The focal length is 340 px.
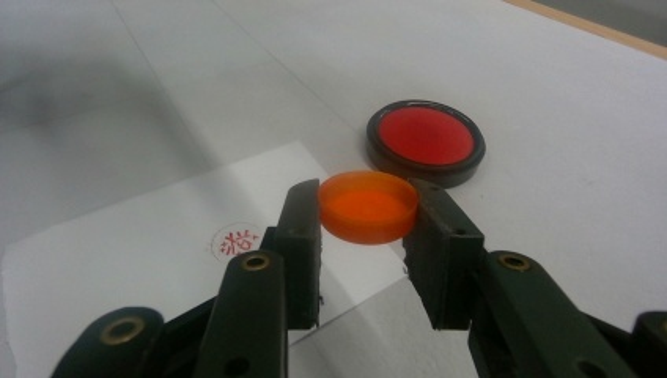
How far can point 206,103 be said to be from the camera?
23.6 cm

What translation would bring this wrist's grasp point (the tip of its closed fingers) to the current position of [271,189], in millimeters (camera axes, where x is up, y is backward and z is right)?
(6, -71, -42)

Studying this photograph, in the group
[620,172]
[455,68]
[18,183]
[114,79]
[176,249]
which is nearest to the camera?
[176,249]

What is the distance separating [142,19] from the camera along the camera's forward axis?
1.061 feet

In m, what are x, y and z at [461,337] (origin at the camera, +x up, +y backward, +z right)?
(-0.058, -0.132, 0.050)

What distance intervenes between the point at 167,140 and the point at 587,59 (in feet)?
1.143

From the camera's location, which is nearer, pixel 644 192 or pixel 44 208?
pixel 44 208

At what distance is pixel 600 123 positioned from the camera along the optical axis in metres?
0.234

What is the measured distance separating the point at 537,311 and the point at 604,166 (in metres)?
0.202

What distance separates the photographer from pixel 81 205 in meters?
0.172

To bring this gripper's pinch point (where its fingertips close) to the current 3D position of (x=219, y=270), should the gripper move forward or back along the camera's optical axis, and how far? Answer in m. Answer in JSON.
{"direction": "forward", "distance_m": 0.037}

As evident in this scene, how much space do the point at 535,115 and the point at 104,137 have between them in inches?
11.20

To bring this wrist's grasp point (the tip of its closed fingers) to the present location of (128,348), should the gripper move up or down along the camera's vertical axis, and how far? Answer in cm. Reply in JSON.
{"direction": "down", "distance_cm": 1.8}

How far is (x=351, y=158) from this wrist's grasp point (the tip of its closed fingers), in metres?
0.093

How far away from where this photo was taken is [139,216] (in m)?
0.168

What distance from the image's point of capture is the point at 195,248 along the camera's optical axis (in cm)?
15.7

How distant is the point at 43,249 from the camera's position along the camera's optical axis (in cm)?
15.4

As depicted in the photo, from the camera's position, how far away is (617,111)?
246mm

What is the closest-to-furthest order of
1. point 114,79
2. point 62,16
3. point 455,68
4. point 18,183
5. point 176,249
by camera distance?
point 176,249, point 18,183, point 114,79, point 455,68, point 62,16

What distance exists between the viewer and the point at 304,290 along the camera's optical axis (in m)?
0.070

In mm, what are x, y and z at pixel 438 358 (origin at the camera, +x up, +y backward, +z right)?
(-64, -128, 39)

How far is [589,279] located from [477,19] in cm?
29.8

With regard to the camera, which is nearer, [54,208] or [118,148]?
[54,208]

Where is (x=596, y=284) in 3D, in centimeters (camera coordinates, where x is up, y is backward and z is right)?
(-4.3, -15.1, 11.7)

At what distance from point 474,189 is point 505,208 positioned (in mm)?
19

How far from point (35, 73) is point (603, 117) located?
0.413m
